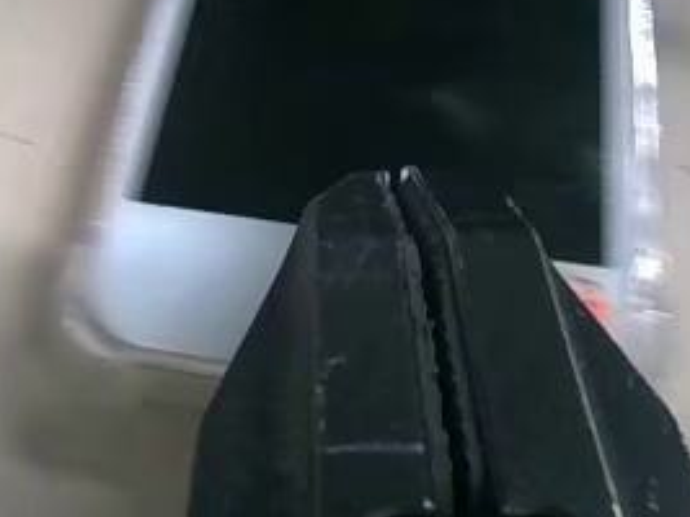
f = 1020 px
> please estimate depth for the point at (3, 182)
I'd say 11.2 centimetres.
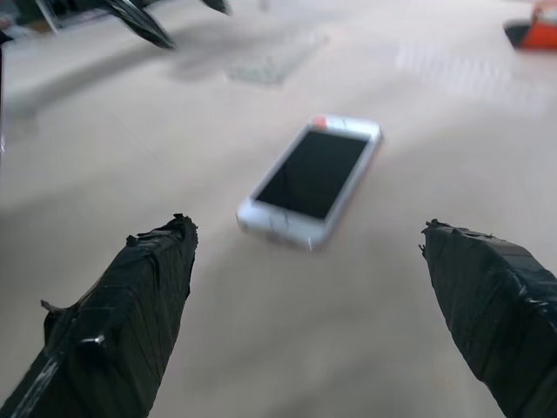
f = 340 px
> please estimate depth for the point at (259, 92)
I'd say 31.4 centimetres.
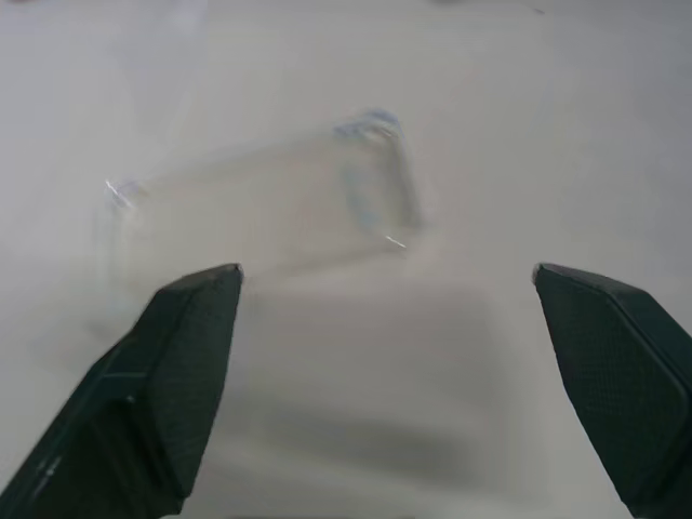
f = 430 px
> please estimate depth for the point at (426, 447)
I'd say 9.7 centimetres.
